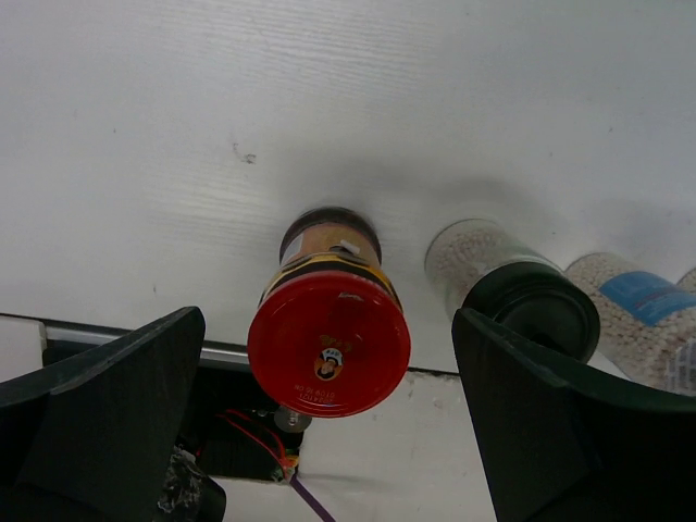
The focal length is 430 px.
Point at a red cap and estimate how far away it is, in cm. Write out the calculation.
Location: (330, 342)
Opposite edges: (248, 344), (409, 344)
Size in pixels = 409 − 248 = 161 px
Actual size ≈ 6.2 cm
Distance from the camera = focal length × actual size / size in pixels = 430 × 6.2 / 161 = 16.6 cm
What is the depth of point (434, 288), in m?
0.286
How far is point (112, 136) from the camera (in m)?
0.263
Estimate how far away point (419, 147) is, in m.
0.271
